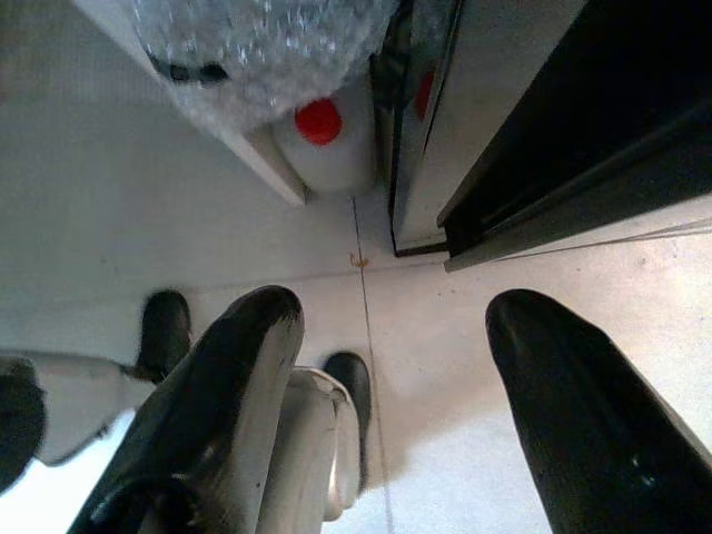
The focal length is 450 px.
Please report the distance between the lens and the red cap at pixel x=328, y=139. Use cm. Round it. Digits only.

42

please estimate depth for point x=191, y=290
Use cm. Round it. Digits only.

64

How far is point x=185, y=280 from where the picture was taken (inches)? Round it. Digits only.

25

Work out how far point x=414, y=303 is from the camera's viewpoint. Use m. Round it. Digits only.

0.63

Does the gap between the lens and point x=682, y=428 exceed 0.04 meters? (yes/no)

Yes

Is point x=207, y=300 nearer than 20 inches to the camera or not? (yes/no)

No

